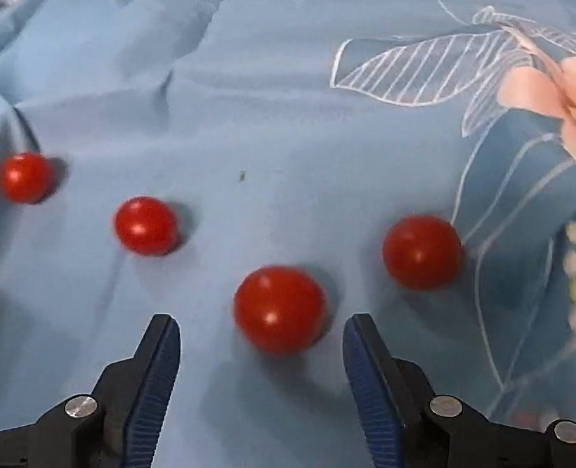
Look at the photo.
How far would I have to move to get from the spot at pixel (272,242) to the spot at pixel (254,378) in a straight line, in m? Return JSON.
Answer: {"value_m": 0.056}
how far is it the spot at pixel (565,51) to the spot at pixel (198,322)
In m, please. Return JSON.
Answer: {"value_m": 0.232}
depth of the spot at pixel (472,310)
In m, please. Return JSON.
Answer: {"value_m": 0.144}
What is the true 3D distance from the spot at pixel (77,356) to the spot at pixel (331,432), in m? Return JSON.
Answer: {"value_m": 0.108}
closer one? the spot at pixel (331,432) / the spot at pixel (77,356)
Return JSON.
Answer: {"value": "spot at pixel (331,432)"}
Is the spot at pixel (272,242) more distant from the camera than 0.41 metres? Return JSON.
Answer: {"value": false}
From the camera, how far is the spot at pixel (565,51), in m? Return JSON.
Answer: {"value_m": 0.188}
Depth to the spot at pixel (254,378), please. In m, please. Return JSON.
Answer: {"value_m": 0.148}
